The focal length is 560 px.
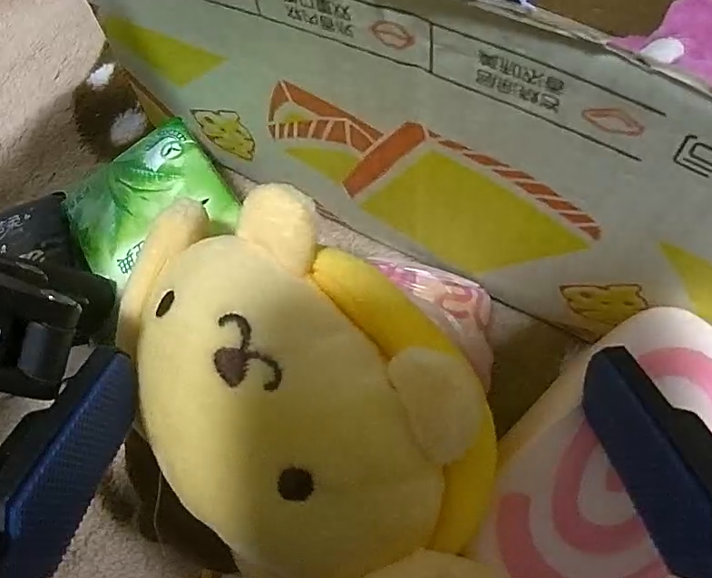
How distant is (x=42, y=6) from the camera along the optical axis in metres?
0.264

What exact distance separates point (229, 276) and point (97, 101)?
6.67 inches

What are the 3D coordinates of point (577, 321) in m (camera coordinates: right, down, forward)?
(0.065, 0.011, 0.157)

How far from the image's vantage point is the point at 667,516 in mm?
74

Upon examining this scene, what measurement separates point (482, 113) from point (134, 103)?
17.9 centimetres

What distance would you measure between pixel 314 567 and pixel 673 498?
0.061 m

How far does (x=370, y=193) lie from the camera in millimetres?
158

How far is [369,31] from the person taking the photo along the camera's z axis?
0.319 feet

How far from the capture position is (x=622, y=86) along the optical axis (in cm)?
7.8

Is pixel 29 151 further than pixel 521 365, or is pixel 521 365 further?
pixel 29 151

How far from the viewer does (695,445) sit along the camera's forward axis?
0.246ft

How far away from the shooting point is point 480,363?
0.152 m

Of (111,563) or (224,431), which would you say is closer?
(224,431)

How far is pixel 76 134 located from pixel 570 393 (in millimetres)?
219

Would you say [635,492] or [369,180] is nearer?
[635,492]

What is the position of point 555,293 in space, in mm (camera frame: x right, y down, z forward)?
(56, 2, 151)

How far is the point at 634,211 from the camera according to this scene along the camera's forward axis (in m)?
0.103
